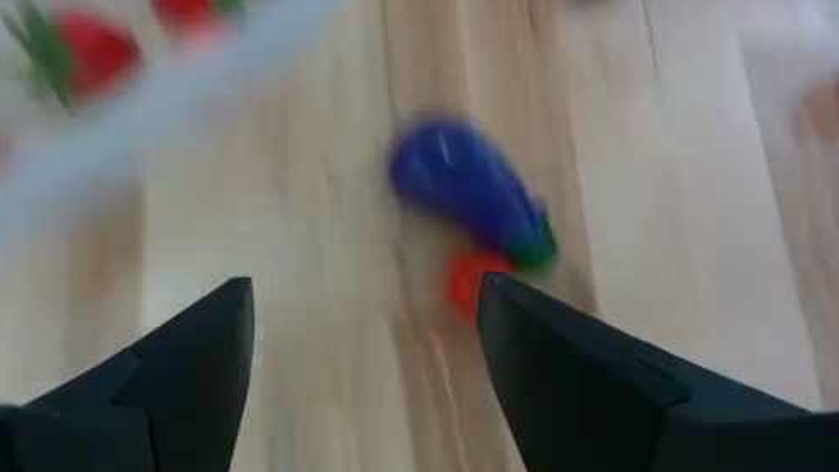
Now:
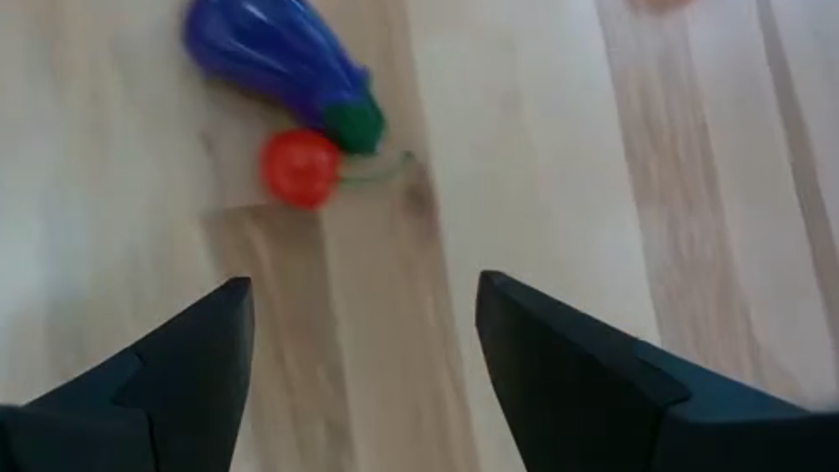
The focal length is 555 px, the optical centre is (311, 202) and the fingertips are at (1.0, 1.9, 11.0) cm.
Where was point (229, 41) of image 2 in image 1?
[427, 180]
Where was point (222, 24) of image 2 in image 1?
[422, 167]
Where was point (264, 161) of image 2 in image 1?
[447, 276]
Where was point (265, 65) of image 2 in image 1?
[456, 199]
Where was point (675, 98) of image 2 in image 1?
out of view
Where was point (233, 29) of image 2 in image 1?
[431, 171]
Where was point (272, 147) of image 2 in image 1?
[455, 265]
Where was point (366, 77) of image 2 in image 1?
[540, 204]
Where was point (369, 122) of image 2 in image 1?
[541, 245]
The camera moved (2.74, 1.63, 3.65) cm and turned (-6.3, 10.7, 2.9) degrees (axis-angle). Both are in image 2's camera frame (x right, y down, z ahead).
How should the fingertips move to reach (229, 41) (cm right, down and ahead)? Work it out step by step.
In image 1: (427, 180)
Lens distortion: small
Without the rotation = (427, 180) rotated by (6.3, -10.7, -2.9) degrees = (320, 116)
Shift in x = 320 - 229 = 91 px
Pixels from centre = 320 - 311 = 9 px
Depth = (focal length * move right - pixels from centre * move ahead) / shift = (555 * 2.74 - 9 * 3.65) / 91 = (1520.7 - 32.85) / 91 = 1487.85 / 91 = 16.3 cm
Right of the camera = (x - centre x) * depth / focal length = (229 - 311) * 16.3 / 555 = -2.4 cm
Down from the camera = (y - centre y) * depth / focal length = (41 - 202) * 16.3 / 555 = -4.7 cm
From the fingertips = (right, down, depth) - fingertips = (-2.4, -4.7, 16.3) - (1.0, 1.9, 11.0) = (-3.4, -6.6, 5.3) cm
Is that point where the fingertips would close? no
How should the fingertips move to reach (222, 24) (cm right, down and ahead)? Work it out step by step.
In image 1: (422, 167)
Lens distortion: small
Without the rotation = (422, 167) rotated by (6.3, -10.7, -2.9) degrees = (314, 103)
Shift in x = 314 - 222 = 92 px
Pixels from centre = 314 - 311 = 3 px
Depth = (focal length * move right - pixels from centre * move ahead) / shift = (555 * 2.74 - 3 * 3.65) / 92 = (1520.7 - 10.95) / 92 = 1509.75 / 92 = 16.4 cm
Right of the camera = (x - centre x) * depth / focal length = (222 - 311) * 16.4 / 555 = -2.6 cm
Down from the camera = (y - centre y) * depth / focal length = (24 - 202) * 16.4 / 555 = -5.3 cm
From the fingertips = (right, down, depth) - fingertips = (-2.6, -5.3, 16.4) - (1.0, 1.9, 11.0) = (-3.6, -7.2, 5.4) cm
Is that point where the fingertips would close? no
